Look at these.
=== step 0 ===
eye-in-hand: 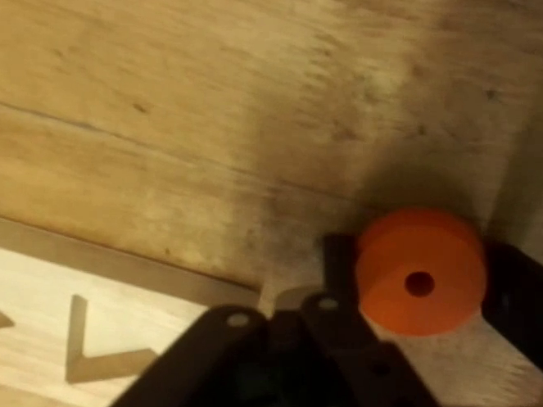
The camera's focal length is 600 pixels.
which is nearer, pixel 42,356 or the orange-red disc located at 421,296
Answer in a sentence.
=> The orange-red disc located at 421,296 is nearer the lens.
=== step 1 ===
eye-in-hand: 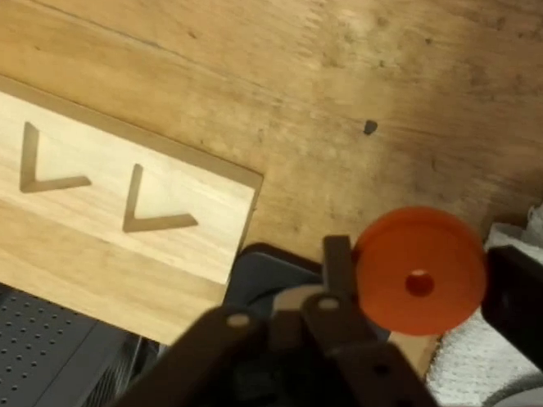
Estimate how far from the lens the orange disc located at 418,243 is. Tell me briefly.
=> Roughly 15.1cm.
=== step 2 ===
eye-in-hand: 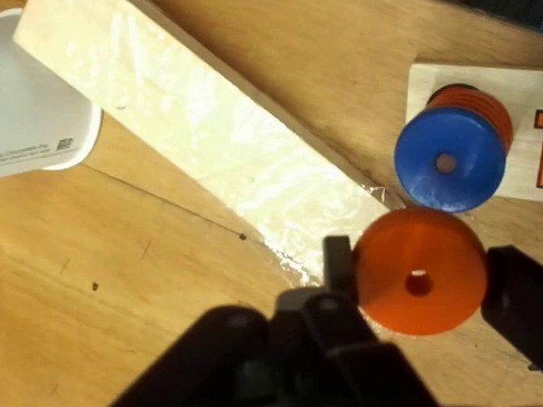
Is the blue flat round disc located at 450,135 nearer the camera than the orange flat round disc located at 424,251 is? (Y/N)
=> N
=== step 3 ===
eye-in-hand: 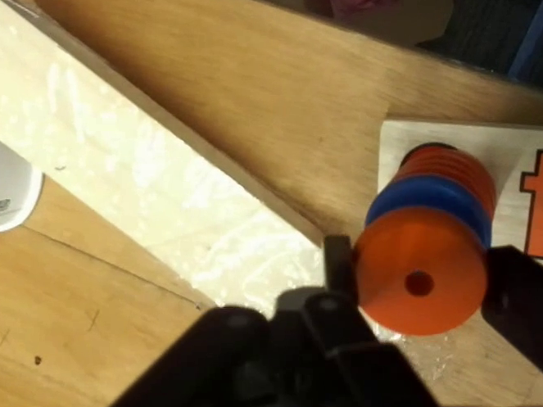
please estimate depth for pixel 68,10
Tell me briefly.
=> Close to 27.1cm.
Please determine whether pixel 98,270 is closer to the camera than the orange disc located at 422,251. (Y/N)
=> N
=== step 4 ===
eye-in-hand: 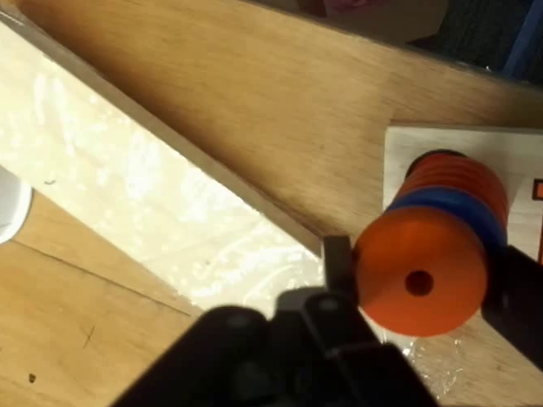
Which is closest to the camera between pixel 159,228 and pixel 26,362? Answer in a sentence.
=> It's pixel 159,228.
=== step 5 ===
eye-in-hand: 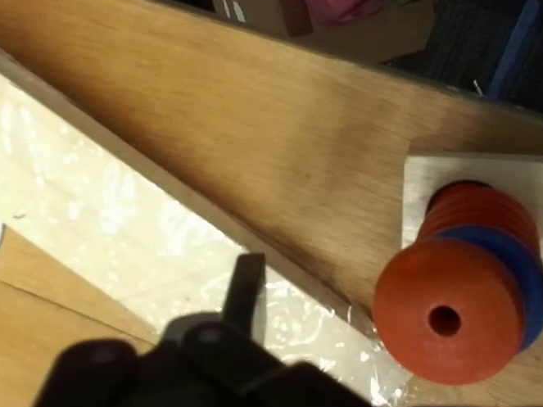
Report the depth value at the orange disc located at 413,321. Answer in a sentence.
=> It's about 14.5cm away.
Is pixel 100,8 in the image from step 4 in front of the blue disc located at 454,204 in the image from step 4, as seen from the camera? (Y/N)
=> N
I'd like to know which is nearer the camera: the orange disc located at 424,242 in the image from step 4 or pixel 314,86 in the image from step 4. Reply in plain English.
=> Going with the orange disc located at 424,242 in the image from step 4.
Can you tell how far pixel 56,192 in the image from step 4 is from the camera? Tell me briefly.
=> Close to 24.8cm.
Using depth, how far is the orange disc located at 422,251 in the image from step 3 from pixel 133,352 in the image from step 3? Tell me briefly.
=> roughly 20.6cm
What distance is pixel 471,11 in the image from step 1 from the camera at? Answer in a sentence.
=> Its depth is about 20.2cm.
